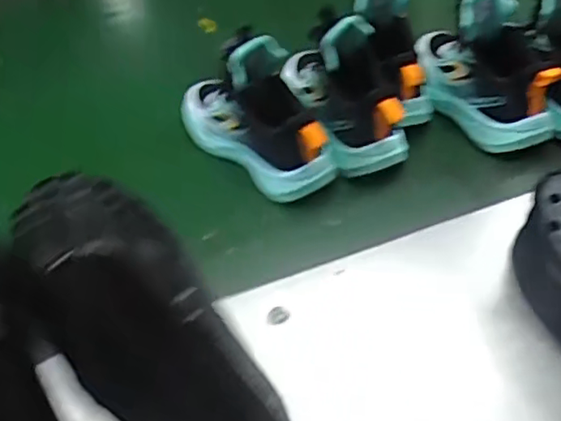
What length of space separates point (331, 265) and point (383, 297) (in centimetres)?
4.8

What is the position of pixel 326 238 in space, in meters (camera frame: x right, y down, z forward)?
(0.042, 0.025, 0.550)

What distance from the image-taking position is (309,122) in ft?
1.715

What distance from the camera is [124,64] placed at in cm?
104.3

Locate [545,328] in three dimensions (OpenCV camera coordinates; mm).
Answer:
(189, 84, 427)

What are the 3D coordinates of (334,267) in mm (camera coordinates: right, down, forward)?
(44, 46, 491)

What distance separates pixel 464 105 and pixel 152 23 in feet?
1.917

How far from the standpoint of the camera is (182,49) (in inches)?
39.74

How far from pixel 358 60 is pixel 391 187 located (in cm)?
12.6

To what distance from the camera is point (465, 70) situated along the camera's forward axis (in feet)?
1.968

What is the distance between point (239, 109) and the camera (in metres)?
0.552

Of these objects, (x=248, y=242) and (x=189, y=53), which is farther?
(x=189, y=53)

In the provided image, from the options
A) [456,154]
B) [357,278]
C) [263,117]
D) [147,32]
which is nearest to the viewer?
[357,278]

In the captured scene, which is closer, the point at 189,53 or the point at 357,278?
the point at 357,278

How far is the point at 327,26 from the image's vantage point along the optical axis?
555 millimetres

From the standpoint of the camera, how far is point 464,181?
1.940ft

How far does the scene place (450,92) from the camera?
634 millimetres

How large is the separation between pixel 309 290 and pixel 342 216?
0.320 feet

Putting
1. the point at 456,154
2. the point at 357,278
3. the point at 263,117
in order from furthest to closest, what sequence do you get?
the point at 456,154 → the point at 263,117 → the point at 357,278

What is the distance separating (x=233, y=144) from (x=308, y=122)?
107 mm

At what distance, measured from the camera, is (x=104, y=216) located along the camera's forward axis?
274mm

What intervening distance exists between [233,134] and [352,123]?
0.386 feet

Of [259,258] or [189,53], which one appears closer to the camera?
[259,258]
